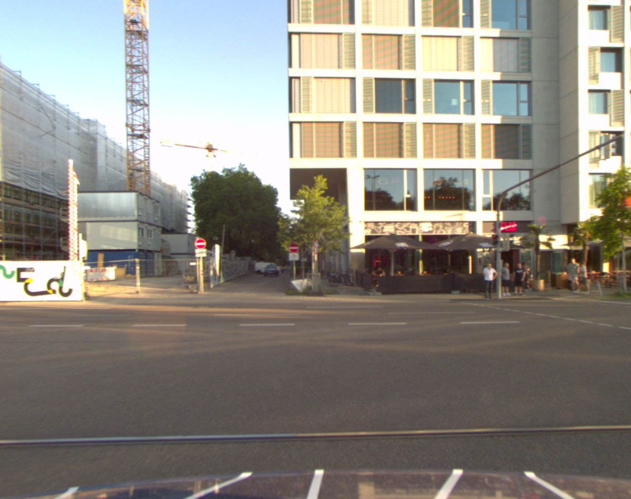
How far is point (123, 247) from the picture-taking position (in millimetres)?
39759

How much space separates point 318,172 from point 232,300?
485 inches

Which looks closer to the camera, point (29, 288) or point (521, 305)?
point (521, 305)

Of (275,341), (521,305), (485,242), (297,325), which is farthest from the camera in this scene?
(485,242)

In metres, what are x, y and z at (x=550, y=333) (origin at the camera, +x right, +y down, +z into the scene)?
(5.63, 2.01, 9.69)

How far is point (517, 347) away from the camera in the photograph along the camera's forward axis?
8.10 m

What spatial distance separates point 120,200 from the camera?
131 ft

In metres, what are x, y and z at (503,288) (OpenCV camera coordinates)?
(10.06, 2.09, 21.69)

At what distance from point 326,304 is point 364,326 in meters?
8.07

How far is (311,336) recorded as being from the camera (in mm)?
9751

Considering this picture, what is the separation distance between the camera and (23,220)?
4586cm

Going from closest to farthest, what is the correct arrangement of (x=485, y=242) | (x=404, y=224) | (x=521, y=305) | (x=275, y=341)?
(x=275, y=341) → (x=521, y=305) → (x=485, y=242) → (x=404, y=224)

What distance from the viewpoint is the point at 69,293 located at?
20796mm

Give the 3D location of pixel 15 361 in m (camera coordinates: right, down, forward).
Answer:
(-5.44, 2.04, 7.42)

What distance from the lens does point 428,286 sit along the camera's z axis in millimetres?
22677

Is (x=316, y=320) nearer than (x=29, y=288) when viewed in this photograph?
Yes

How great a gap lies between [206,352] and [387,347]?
3593mm

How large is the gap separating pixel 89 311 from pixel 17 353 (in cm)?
955

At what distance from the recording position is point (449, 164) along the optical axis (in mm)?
28790

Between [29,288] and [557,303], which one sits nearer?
[557,303]

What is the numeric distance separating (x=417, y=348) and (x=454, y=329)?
2.94 meters

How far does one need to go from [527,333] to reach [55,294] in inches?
843

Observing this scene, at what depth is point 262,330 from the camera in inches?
428
